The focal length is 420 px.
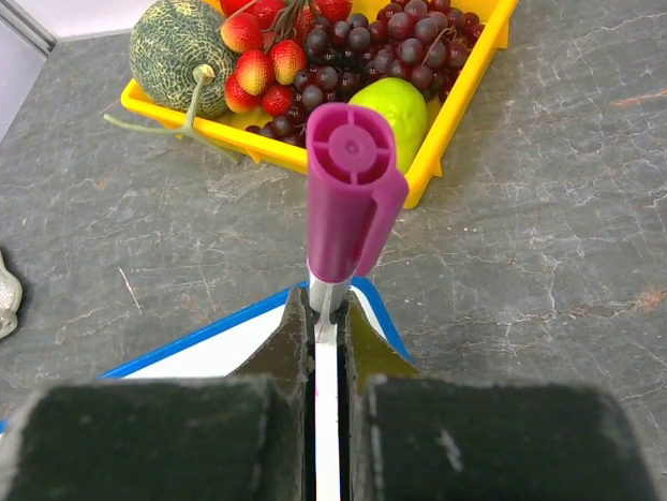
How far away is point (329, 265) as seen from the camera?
7.9 centimetres

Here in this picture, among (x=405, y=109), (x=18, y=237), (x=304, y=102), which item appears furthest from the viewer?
(x=18, y=237)

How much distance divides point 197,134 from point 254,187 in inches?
2.97

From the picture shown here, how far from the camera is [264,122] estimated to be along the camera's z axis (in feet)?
1.51

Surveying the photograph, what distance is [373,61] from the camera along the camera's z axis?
0.39 meters

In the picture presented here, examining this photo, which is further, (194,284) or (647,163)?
(194,284)

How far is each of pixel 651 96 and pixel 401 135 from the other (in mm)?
208

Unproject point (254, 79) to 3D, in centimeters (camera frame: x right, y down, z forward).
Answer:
(-7.3, -15.8, 38.6)

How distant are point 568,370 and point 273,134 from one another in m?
0.32

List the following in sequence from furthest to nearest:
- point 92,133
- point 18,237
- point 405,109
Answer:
1. point 92,133
2. point 18,237
3. point 405,109

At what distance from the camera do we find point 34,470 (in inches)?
1.21

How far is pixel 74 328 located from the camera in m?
0.45

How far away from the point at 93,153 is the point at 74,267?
0.17 metres

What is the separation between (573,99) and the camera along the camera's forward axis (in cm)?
36.1

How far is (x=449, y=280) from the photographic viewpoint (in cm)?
33.6

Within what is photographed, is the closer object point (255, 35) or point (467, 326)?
point (467, 326)

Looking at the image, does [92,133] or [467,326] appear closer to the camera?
[467,326]

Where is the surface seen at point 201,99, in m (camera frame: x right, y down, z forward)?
(-0.136, -0.156, 0.429)

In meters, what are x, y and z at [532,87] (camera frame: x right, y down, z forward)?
(0.181, -0.149, 0.378)

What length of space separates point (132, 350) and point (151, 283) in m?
0.07

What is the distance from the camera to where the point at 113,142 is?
54.8 cm

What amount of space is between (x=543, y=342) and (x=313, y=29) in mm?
335

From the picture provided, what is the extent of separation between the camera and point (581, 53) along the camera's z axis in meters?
0.38
